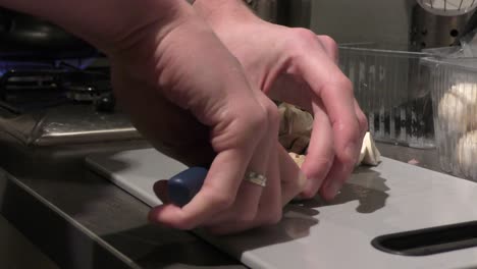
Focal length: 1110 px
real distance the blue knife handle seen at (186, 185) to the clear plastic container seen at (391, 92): 0.517 m
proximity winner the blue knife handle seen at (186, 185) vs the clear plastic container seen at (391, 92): the blue knife handle
